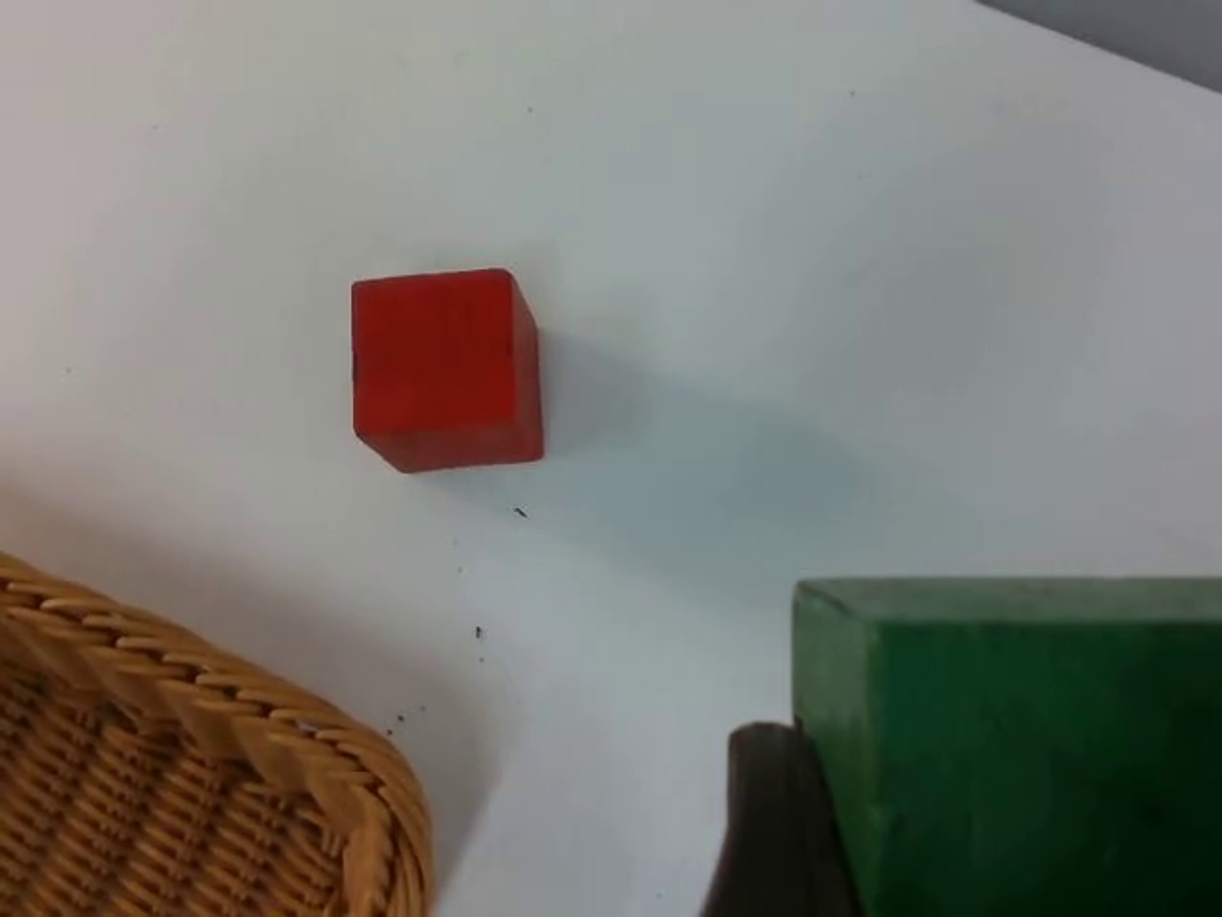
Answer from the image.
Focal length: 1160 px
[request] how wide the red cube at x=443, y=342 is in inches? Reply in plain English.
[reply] Somewhere near 2.3 inches.
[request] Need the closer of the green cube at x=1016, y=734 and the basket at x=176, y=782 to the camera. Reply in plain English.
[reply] The green cube is closer to the camera.
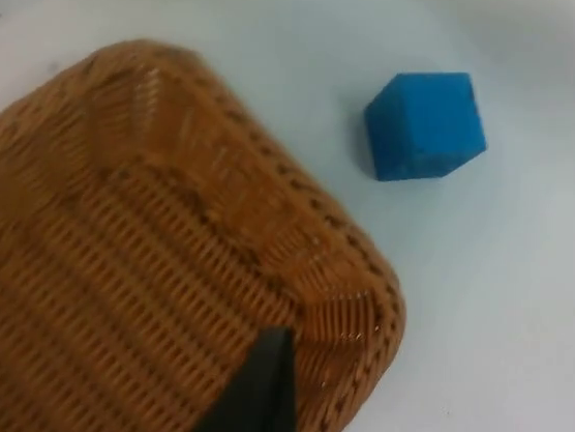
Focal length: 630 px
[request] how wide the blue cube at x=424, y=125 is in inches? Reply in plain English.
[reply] Somewhere near 2.6 inches.
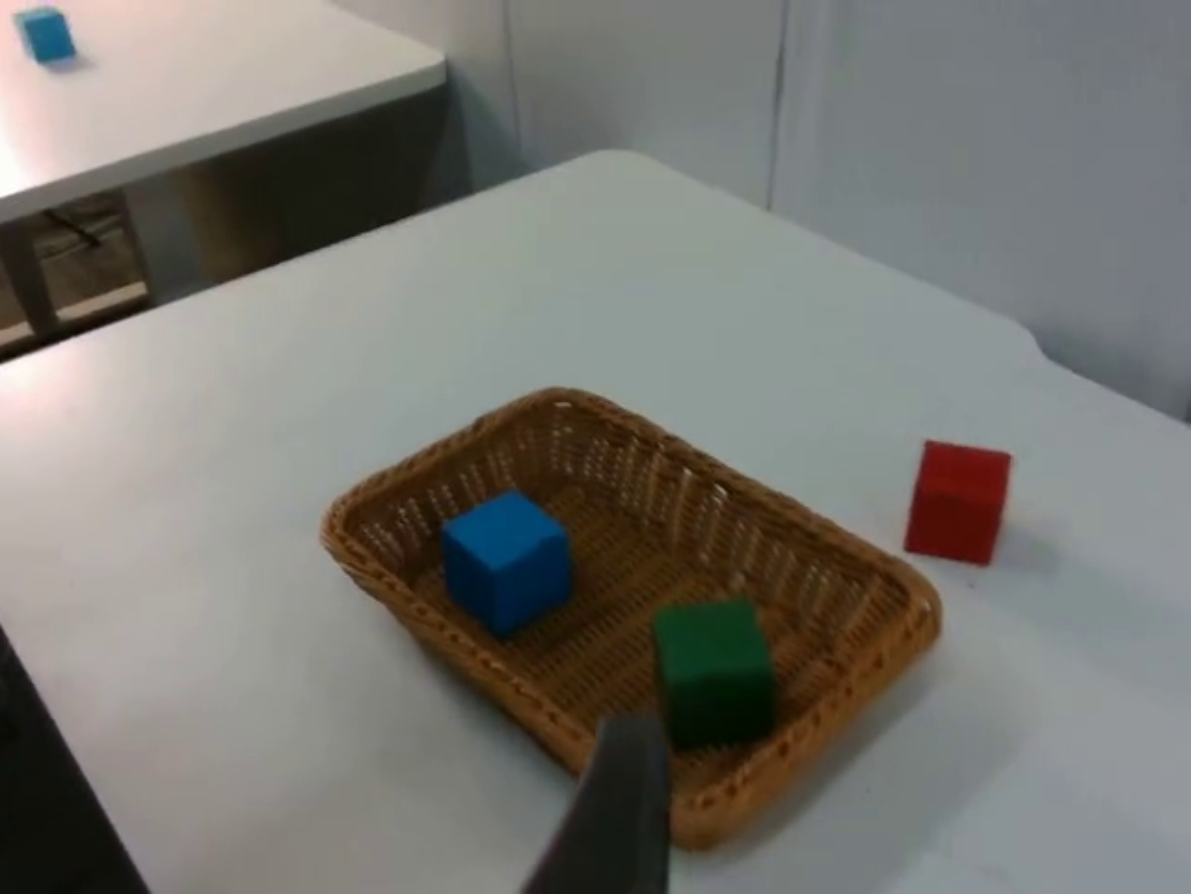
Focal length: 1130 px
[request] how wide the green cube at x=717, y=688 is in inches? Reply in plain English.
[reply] Somewhere near 2.0 inches.
